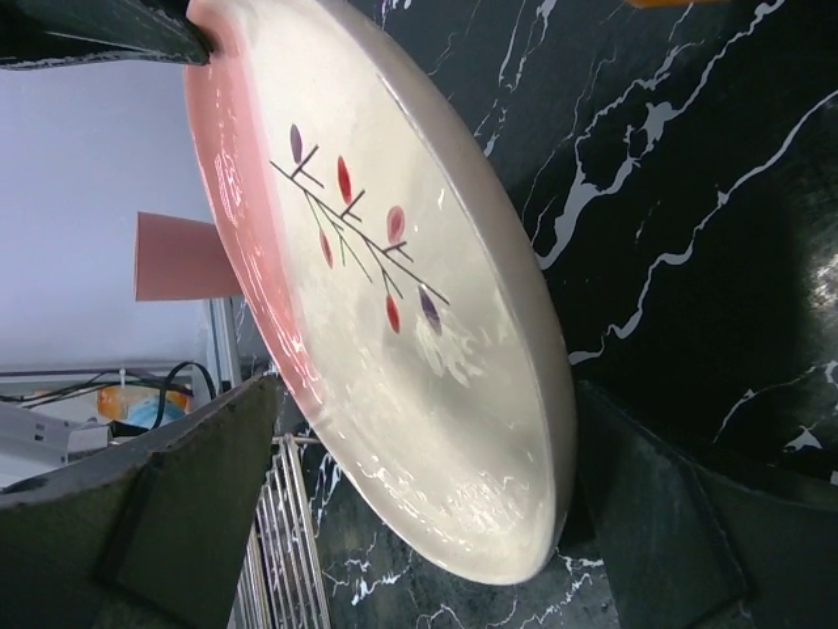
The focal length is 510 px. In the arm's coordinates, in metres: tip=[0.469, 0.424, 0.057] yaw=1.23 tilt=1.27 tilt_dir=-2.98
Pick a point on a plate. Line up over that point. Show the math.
Plate: at (376, 243)
Spot straight below the gripper: (527, 385)
Error right in the image ≈ 0.006 m, ignoring height (the point only appears left of the landing spot because of the viewpoint)
Error up in the image ≈ 0.039 m
Image right, in the arm's axes = (cos(yaw), sin(yaw)) = (cos(1.23), sin(1.23)) = (0.334, 0.942)
Image up, in the arm's axes = (-sin(yaw), cos(yaw)) = (-0.942, 0.334)
Move = error right * image right + error up * image up = 0.006 * (0.334, 0.942) + 0.039 * (-0.942, 0.334) = (-0.035, 0.019) m
Goal = tip + move = (0.469, 0.424) + (-0.035, 0.019) = (0.434, 0.443) m
Distance to move = sqrt((-0.035)^2 + 0.019^2) = 0.040 m
Already lined up (within 0.02 m)? 0.040 >= 0.02, so no
